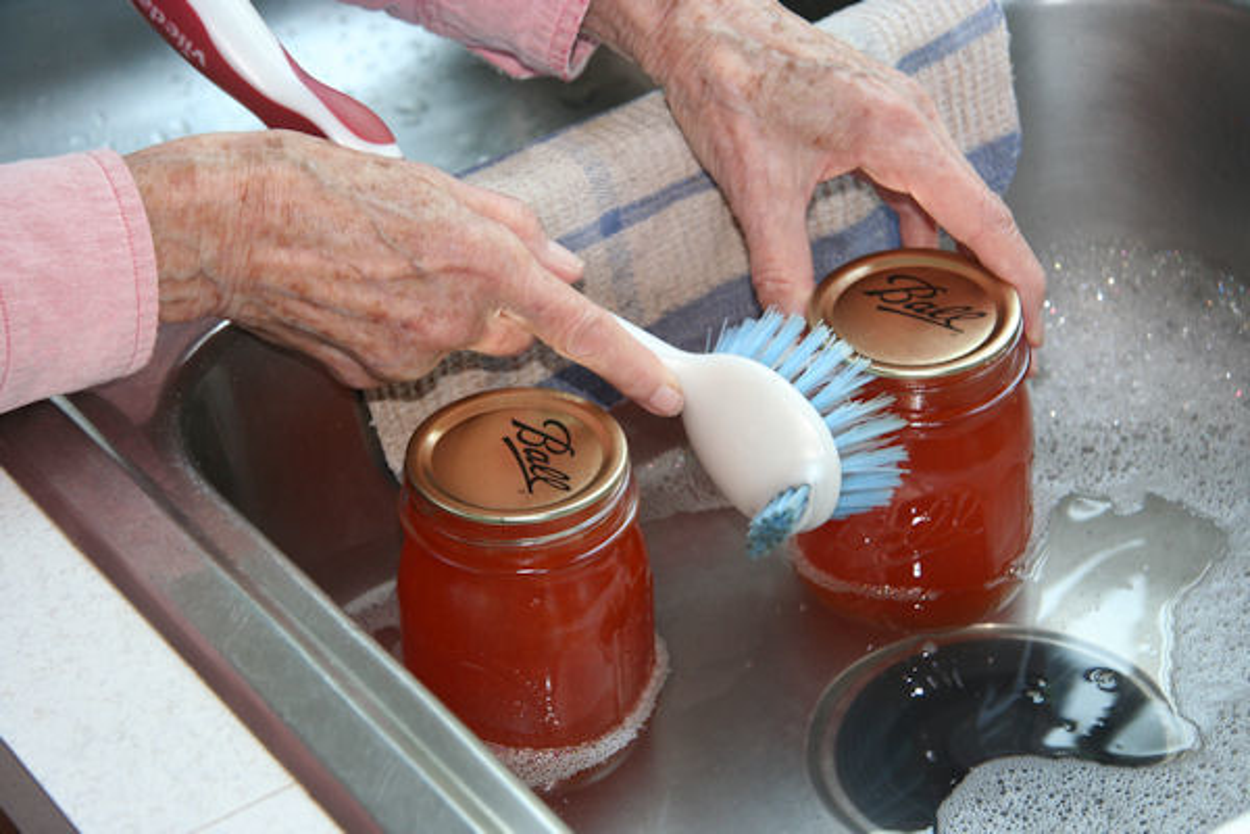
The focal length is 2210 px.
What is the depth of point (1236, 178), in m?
0.92
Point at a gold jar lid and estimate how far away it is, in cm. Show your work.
Location: (517, 455)
Edges: (405, 461), (626, 451)
Size in pixels = √((626 - 405)² + (461 - 451)²) = 221 px
Actual size ≈ 6.8 cm
Depth = focal length · actual size / size in pixels = 2210 · 6.8 / 221 = 68.0 cm
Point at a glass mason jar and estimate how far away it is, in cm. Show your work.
Location: (528, 572)
Edges: (498, 393), (553, 780)
Size in pixels = √((553 - 498)² + (780 - 393)²) = 391 px
Actual size ≈ 12.0 cm
Depth = focal length · actual size / size in pixels = 2210 · 12.0 / 391 = 67.8 cm
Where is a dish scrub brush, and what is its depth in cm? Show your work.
Location: (784, 424)
Edges: (617, 317), (873, 507)
Size in pixels = √((873 - 617)² + (507 - 317)²) = 319 px
Actual size ≈ 10.0 cm
Depth = focal length · actual size / size in pixels = 2210 · 10.0 / 319 = 69.3 cm
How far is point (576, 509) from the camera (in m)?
0.66
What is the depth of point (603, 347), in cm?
71.2
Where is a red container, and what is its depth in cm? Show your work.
Location: (944, 443)
Edges: (928, 626), (940, 251)
Size in pixels = √((940 - 928)² + (626 - 251)²) = 375 px
Actual size ≈ 12.5 cm
Depth = focal length · actual size / size in pixels = 2210 · 12.5 / 375 = 73.7 cm
